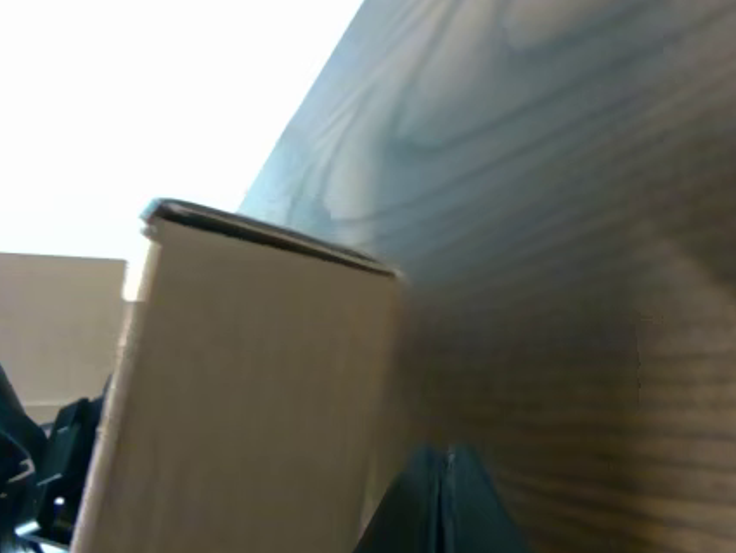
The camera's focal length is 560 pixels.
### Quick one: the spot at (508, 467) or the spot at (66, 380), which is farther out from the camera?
the spot at (66, 380)

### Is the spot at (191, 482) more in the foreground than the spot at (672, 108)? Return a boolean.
true

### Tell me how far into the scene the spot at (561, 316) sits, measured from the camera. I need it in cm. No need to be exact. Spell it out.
sixteen centimetres

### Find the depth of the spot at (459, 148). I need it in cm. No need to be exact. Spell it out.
twenty-two centimetres

